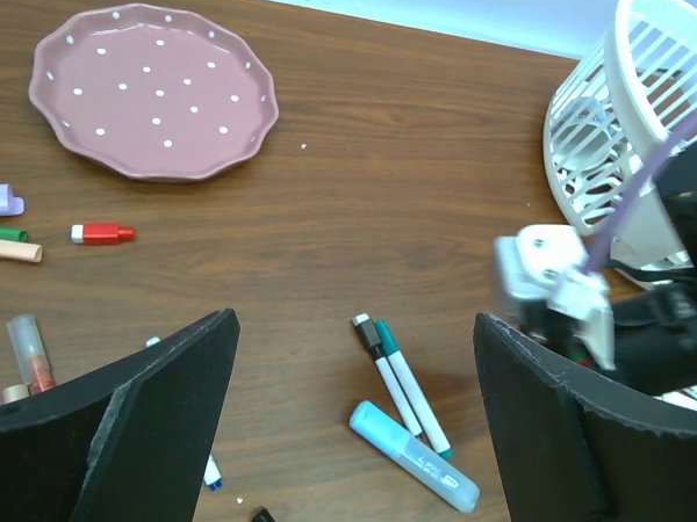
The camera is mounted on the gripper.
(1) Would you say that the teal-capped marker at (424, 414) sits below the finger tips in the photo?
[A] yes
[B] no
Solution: A
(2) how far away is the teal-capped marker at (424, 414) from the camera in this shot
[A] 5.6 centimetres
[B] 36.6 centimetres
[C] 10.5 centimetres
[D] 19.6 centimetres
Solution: B
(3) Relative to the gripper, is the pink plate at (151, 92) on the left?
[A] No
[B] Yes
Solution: B
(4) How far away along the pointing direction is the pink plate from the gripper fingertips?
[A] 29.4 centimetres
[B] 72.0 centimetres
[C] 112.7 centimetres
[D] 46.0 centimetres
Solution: A
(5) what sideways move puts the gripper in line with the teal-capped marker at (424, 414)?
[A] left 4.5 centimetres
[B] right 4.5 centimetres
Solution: B
